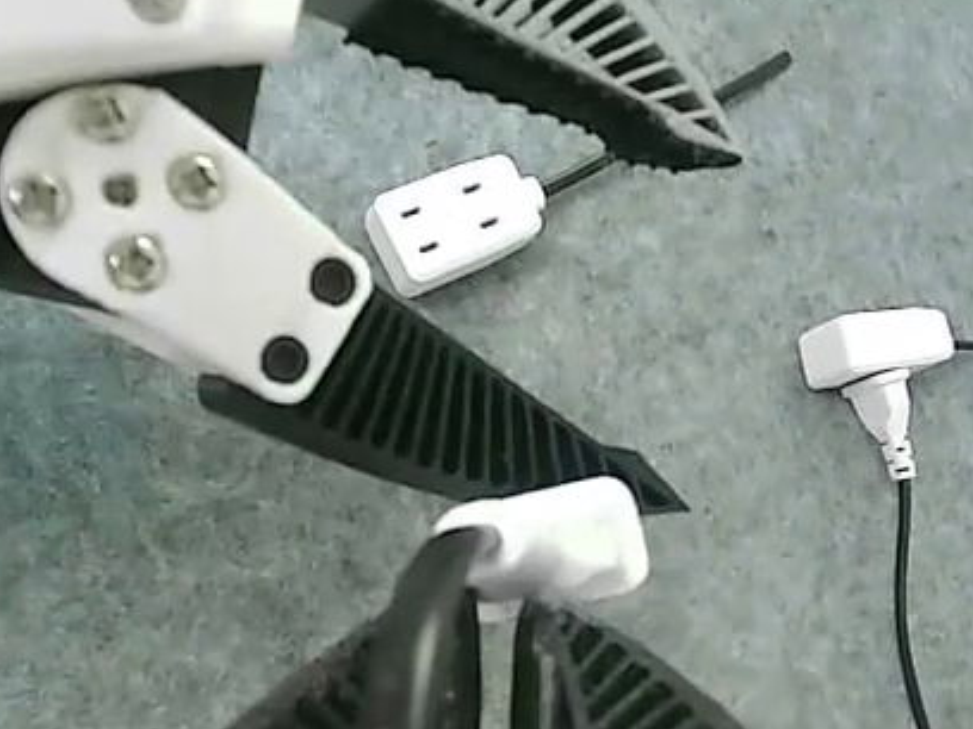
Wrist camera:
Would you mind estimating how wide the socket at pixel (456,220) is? approx. 3.2 cm
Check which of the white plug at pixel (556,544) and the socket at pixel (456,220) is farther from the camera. the socket
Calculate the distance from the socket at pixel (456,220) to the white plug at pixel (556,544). approx. 22.7 cm
